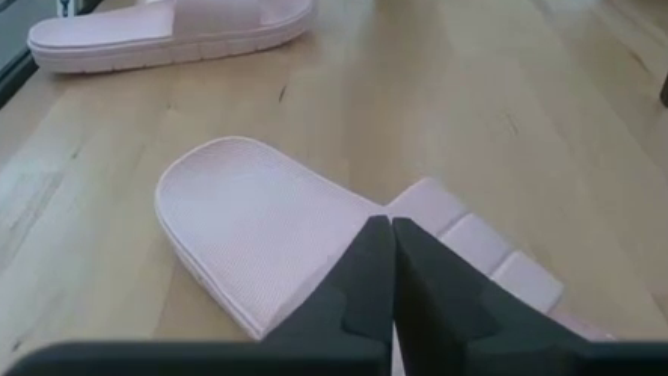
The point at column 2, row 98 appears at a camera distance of 40 centimetres.
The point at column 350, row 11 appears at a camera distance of 49 centimetres.
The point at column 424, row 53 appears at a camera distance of 42 centimetres.
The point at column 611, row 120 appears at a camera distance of 33 centimetres.
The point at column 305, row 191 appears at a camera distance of 26 centimetres.
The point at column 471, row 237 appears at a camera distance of 19 centimetres.
